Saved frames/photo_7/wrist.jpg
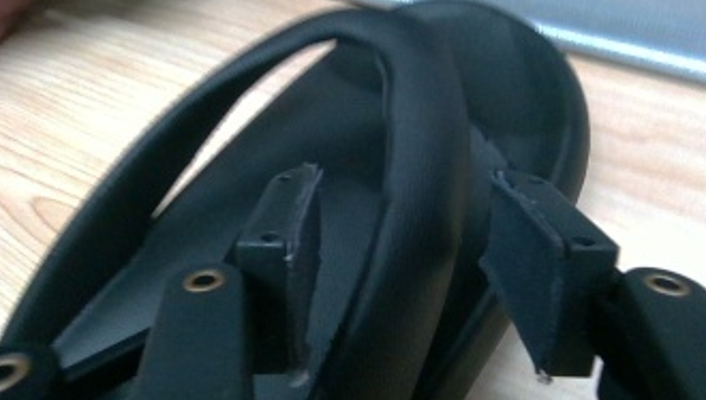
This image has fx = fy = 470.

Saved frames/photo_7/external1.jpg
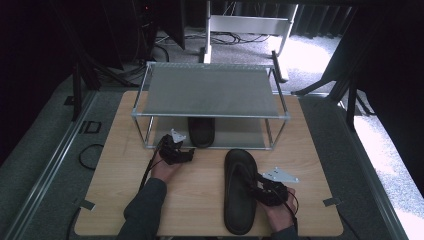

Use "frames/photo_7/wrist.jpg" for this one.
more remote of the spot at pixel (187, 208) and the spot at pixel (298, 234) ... the spot at pixel (187, 208)
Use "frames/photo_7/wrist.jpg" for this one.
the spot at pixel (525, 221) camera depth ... 8.4 cm
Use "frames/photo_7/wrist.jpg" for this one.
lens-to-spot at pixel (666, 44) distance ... 19.4 cm
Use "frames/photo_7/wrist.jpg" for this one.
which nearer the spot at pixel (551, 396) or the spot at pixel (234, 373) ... the spot at pixel (234, 373)
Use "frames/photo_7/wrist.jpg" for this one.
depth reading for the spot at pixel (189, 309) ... 6.3 cm
